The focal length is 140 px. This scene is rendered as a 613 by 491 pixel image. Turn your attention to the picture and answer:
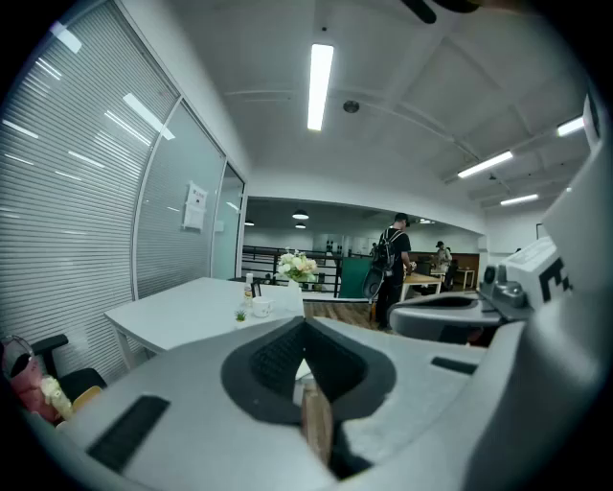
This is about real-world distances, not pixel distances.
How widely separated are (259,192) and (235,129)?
1.289 meters

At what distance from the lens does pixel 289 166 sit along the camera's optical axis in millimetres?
2887

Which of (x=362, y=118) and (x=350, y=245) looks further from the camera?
(x=350, y=245)

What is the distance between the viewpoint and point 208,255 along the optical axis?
1.637 metres

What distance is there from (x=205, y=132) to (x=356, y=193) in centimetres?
285.7

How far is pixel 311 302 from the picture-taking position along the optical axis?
2722 millimetres

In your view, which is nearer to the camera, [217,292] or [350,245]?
[217,292]

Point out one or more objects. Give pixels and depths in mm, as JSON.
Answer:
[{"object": "table", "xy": [191, 312], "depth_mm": 600}]

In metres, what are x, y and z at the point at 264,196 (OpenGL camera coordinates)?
(-0.839, 1.031, -2.871)

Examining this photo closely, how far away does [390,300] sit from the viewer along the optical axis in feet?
6.343

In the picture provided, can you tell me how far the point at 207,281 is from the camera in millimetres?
1143

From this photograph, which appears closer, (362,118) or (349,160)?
(362,118)

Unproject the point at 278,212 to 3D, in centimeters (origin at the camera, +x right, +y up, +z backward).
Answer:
(-85.5, 105.5, -450.0)

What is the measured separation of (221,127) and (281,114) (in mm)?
1244

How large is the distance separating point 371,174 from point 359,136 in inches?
34.16

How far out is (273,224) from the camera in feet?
14.739

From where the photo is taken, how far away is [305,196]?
2.913m

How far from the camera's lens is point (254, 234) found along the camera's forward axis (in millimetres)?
4501
